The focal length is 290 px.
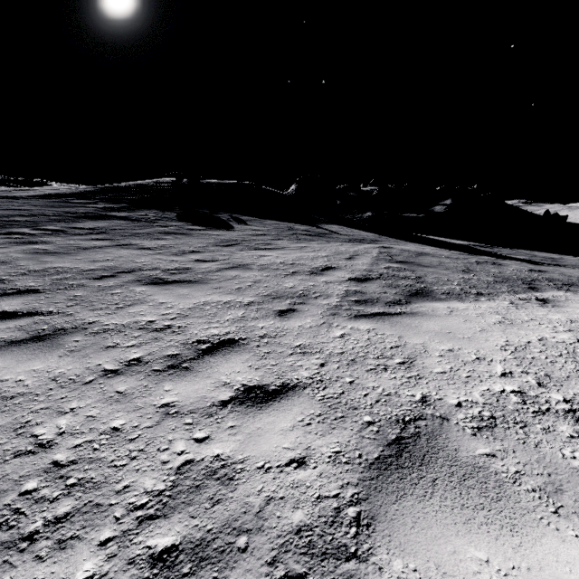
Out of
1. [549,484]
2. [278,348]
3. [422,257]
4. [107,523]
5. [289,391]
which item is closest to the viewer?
[107,523]

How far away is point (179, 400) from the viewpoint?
2406 mm

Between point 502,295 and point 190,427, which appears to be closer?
point 190,427

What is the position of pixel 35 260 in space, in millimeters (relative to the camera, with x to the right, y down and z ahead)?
(-5900, -684, 6730)

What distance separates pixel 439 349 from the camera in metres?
3.09

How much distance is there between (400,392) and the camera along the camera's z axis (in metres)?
2.41

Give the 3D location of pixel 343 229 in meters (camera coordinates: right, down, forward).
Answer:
(3.15, -3.52, 16.92)

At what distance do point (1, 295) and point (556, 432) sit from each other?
711cm

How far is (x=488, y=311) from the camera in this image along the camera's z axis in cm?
441

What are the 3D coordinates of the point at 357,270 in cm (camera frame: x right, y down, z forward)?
(158, -43, 668)

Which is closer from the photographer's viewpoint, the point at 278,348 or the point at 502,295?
the point at 278,348

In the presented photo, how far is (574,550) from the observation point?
1257 mm

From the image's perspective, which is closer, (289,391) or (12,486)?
(12,486)

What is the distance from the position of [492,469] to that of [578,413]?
99cm

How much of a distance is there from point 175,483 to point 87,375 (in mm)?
1663

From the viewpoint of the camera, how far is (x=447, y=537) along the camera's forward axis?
134 cm

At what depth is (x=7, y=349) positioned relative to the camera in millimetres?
3221

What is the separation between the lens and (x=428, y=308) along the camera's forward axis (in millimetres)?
4590

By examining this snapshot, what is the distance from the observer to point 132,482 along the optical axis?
1694 millimetres

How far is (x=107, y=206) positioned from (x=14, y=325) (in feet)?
43.7

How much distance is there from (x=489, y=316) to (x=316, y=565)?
4062 millimetres

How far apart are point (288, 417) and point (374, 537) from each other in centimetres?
94

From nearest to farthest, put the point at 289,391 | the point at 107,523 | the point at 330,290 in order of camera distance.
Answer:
1. the point at 107,523
2. the point at 289,391
3. the point at 330,290
